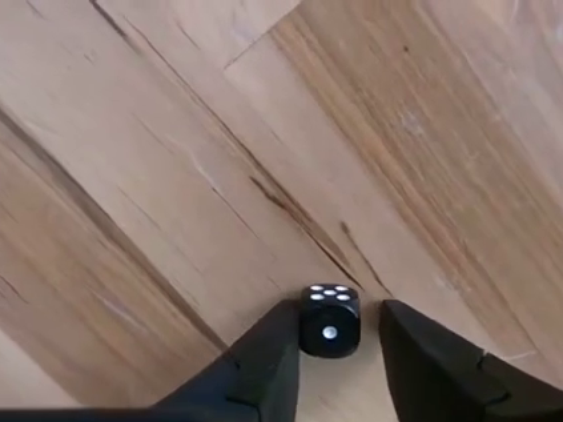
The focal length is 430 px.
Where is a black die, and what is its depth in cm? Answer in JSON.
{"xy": [330, 317], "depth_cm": 9.4}
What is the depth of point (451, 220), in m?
0.101
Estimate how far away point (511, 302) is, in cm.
10.6
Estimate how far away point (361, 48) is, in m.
0.093
